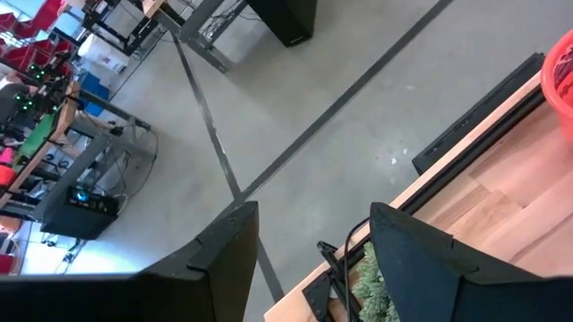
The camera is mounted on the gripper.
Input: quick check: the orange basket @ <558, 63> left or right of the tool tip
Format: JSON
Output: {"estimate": "right"}
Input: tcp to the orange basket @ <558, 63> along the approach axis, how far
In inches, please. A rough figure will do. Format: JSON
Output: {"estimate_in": 11}
